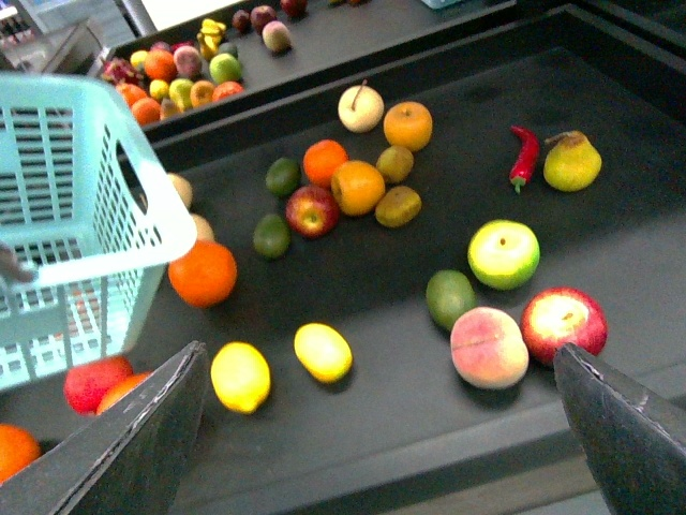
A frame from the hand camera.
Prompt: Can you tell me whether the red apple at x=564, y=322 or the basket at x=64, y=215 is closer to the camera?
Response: the red apple

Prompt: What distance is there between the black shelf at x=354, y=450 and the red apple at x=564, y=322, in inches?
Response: about 9.9 in

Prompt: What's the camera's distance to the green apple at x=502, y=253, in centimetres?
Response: about 49.2 cm

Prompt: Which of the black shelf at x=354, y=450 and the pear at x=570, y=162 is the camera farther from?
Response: the pear

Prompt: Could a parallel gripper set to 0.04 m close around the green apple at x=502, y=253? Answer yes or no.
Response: no

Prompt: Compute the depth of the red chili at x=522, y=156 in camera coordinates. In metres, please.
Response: about 0.649 m

